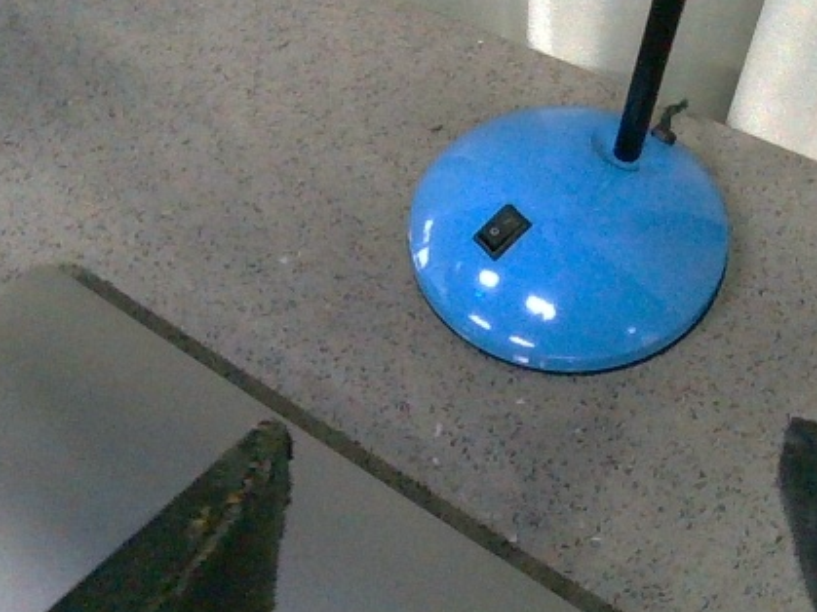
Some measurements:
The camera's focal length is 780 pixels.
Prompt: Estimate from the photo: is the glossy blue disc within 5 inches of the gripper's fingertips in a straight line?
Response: No.

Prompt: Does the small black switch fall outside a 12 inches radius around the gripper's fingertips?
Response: No.

